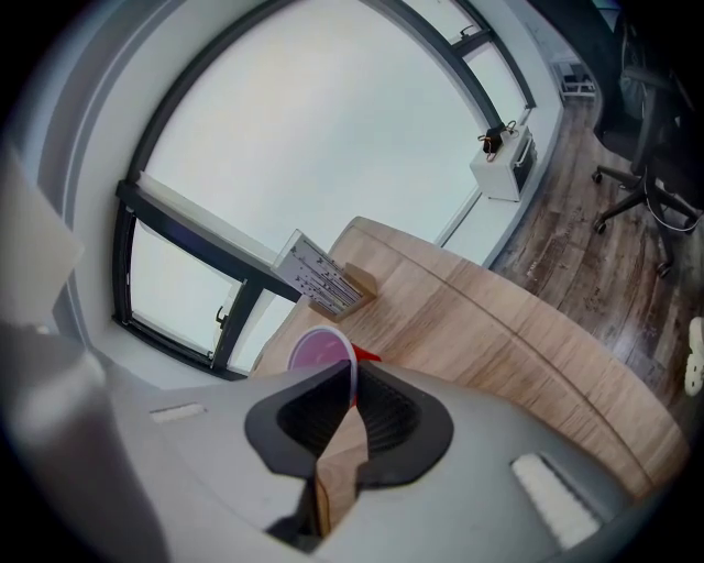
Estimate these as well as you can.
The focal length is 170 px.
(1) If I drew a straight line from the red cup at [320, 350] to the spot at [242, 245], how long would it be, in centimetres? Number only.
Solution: 79
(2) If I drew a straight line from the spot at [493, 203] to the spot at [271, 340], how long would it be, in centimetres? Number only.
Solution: 135
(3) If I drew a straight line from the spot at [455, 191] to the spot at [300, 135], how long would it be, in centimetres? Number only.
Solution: 91
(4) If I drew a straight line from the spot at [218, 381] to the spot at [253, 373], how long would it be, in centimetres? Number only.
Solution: 69
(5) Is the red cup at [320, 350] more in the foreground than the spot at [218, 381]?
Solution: Yes.
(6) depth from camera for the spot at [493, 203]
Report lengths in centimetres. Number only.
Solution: 77
